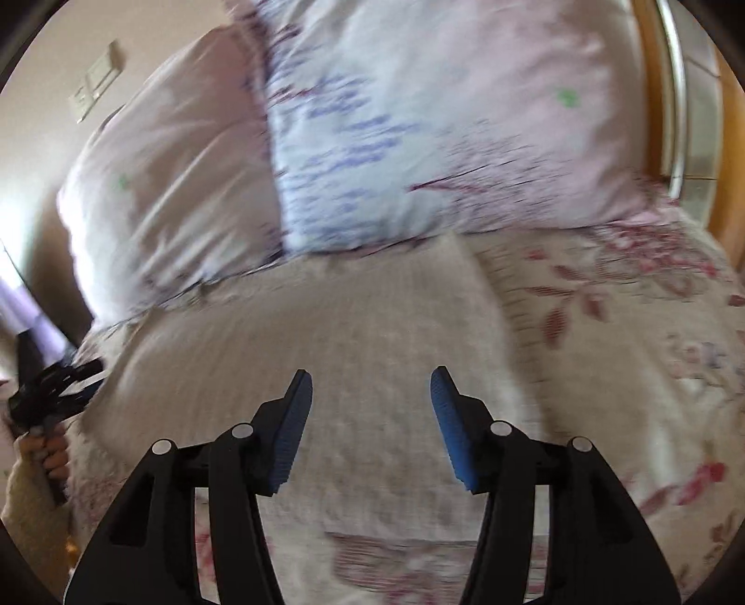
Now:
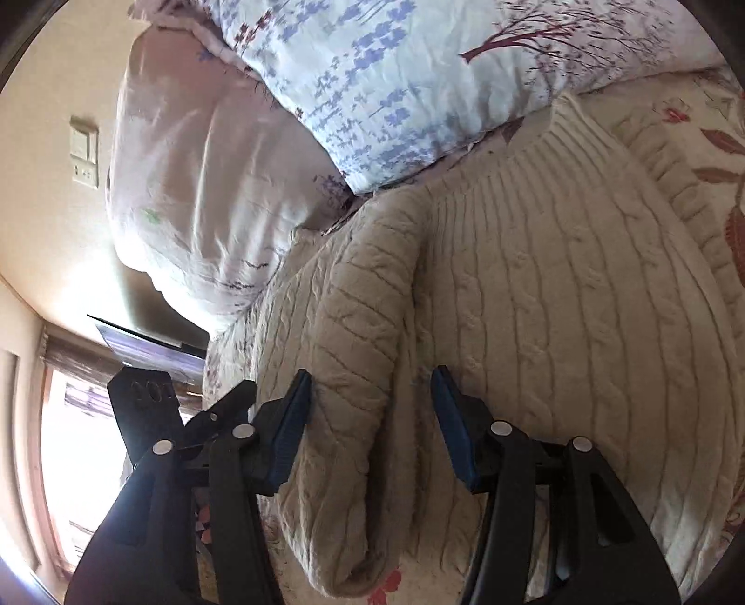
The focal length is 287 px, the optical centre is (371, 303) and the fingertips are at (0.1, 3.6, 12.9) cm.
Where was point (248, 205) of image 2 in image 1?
[203, 219]
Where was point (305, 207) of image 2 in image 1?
[243, 244]
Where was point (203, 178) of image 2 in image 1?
[183, 178]
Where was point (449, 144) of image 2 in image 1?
[371, 239]
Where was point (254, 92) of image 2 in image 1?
[257, 137]
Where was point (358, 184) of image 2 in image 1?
[293, 243]
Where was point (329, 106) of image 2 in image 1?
[307, 179]
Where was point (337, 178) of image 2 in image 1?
[276, 233]
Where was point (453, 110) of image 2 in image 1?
[386, 217]
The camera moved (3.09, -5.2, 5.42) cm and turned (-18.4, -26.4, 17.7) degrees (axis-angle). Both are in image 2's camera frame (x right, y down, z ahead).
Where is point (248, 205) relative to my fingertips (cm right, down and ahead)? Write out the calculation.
Match in image 1: (203, 219)
Lens distortion: too large to triangulate
Estimated depth ≈ 26.4 cm
Right of the camera ≈ -12.7 cm
Down from the camera ≈ -10.1 cm
From the fingertips = (right, down, depth) - fingertips = (-12.7, -10.1, 26.4) - (0.1, 3.6, 12.9) = (-12.8, -13.7, 13.5) cm
If I closed now, would that point be between the fingertips? no
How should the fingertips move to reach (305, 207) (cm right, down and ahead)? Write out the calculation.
Match in image 1: (243, 244)
Lens distortion: too large to triangulate
Estimated depth ≈ 26.8 cm
Right of the camera ≈ -6.6 cm
Down from the camera ≈ -9.4 cm
From the fingertips = (right, down, depth) - fingertips = (-6.6, -9.4, 26.8) - (0.1, 3.6, 12.9) = (-6.7, -13.0, 13.9) cm
If I closed now, would that point be between the fingertips? no
